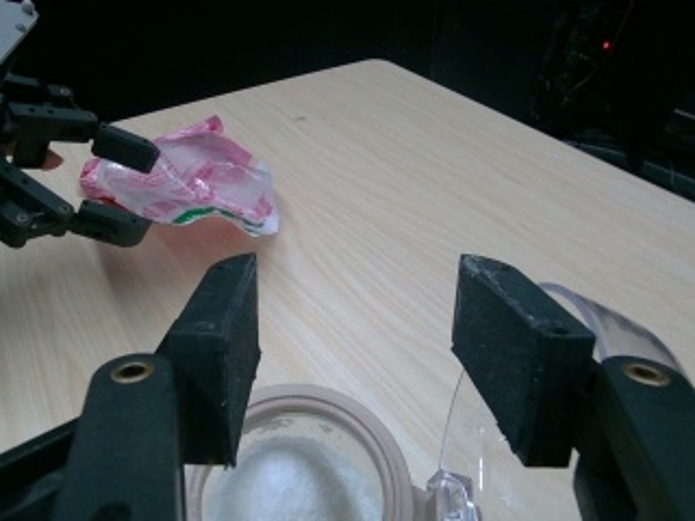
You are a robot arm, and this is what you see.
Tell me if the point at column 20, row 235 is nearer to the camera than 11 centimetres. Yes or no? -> No.
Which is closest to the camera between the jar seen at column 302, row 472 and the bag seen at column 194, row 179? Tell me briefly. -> Closer: the jar
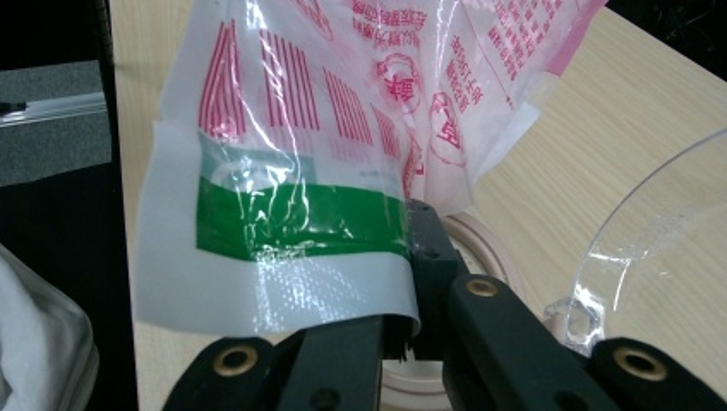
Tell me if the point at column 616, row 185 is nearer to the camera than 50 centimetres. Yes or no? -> Yes.
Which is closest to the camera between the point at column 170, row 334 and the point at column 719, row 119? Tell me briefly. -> Closer: the point at column 170, row 334
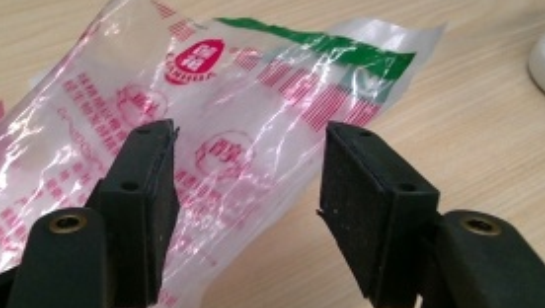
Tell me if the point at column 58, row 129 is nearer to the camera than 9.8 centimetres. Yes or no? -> No.
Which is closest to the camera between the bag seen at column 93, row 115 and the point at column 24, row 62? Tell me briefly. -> Closer: the bag seen at column 93, row 115
